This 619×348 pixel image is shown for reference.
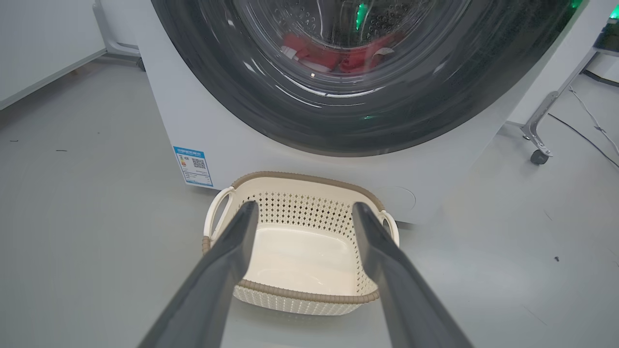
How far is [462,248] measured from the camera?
1.753 ft

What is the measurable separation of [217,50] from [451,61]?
0.970ft

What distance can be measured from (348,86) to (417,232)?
378 millimetres

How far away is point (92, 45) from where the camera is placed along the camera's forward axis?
2.762ft

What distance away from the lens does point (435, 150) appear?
0.387m

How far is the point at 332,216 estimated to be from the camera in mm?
477

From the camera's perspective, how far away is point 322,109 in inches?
13.48

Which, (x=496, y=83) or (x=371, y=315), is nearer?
(x=496, y=83)

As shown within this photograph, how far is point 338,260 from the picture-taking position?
0.473 m

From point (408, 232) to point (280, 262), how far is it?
0.989 feet

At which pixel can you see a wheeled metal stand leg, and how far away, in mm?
(533, 125), 868 mm

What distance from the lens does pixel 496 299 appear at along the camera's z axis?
0.458 meters

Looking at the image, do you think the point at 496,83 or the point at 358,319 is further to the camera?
the point at 358,319

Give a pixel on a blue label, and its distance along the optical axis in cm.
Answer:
[193, 166], 48.9 cm

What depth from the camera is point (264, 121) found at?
13.73 inches

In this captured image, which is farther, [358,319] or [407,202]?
[407,202]

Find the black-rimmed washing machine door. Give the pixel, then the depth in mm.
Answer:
[310,125], 348 mm

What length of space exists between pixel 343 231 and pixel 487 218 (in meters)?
0.413

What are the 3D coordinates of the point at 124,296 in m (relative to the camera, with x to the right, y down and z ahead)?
(-0.308, 0.184, 0.378)

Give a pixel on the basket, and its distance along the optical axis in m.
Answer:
(300, 179), 0.432 m

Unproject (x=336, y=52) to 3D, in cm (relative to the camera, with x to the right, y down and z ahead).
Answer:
(4.0, -20.0, 35.1)

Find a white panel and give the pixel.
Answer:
[43,52]

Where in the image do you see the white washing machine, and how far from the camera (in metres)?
[232,144], 0.432 metres
